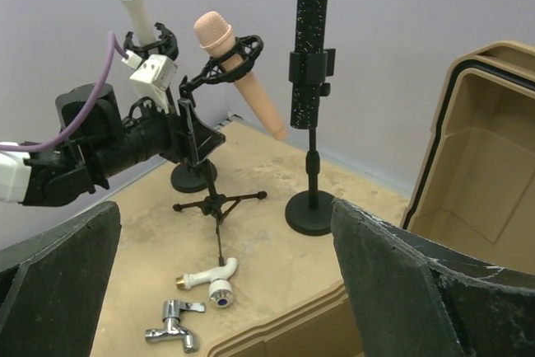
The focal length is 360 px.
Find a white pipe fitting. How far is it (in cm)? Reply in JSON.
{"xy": [216, 276], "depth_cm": 60.1}
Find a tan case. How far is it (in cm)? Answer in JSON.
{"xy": [490, 199], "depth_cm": 30.5}
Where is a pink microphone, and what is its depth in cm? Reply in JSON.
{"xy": [213, 31], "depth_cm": 47.7}
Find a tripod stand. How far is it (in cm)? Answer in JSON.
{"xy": [211, 204], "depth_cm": 68.1}
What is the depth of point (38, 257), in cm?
8.7
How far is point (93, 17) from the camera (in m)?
0.728
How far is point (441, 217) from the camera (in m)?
0.356
